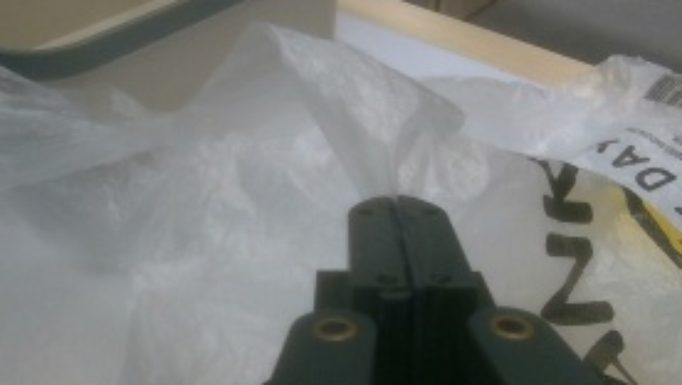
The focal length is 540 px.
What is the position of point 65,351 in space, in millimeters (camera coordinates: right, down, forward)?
(-124, 72, 241)

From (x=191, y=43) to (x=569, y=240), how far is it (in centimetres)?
24.1

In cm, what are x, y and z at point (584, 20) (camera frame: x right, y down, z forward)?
(94.5, -66.7, 208.4)

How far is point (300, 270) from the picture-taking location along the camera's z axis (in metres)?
0.275

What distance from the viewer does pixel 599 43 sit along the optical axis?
1.963m

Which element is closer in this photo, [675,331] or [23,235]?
[675,331]

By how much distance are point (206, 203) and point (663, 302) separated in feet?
0.790

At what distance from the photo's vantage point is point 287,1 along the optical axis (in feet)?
1.220

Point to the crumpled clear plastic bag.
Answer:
(317, 141)

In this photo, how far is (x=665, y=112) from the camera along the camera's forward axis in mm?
288

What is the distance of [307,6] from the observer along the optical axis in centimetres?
39.2

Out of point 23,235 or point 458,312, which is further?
point 23,235

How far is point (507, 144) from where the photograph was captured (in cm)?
32.5

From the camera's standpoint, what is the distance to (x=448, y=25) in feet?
1.601

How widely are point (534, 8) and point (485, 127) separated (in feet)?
6.694

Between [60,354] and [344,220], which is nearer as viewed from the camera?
[60,354]

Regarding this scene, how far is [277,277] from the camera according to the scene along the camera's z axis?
0.272 m

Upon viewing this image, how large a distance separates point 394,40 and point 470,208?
0.215 m
